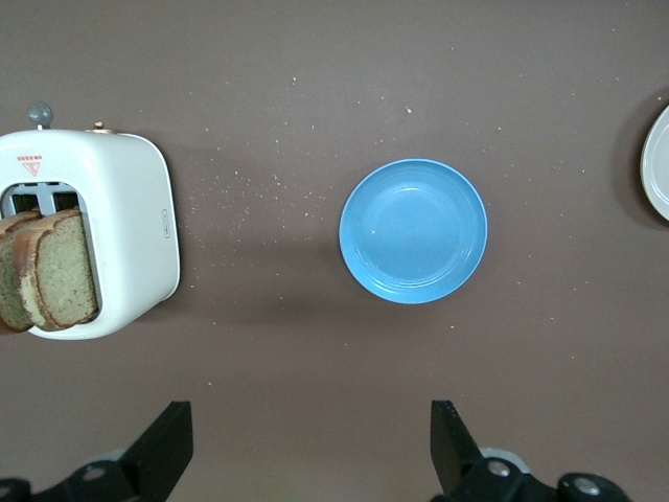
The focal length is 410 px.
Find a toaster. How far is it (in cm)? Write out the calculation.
Location: (110, 173)
Edge pixels: (77, 131), (102, 335)
Span in the image = √((102 - 77)² + (335 - 131)²) = 206 px
Real span ≈ 21.5 cm
Depth = focal length × real span / span in the image = 410 × 21.5 / 206 = 42.8 cm
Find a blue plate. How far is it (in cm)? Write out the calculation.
Location: (414, 222)
Edge pixels: (340, 231), (486, 231)
Span in the image = 486 - 340 = 146 px
Real span ≈ 19.7 cm
Depth = focal length × real span / span in the image = 410 × 19.7 / 146 = 55.3 cm
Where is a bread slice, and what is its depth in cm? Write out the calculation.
Location: (56, 288)
Edge pixels: (43, 217), (64, 327)
Span in the image = √((64 - 43)² + (327 - 217)²) = 112 px
Real span ≈ 10.5 cm
Depth = focal length × real span / span in the image = 410 × 10.5 / 112 = 38.4 cm
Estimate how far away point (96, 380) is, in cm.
62.6
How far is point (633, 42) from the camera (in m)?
0.510
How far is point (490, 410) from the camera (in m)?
0.629
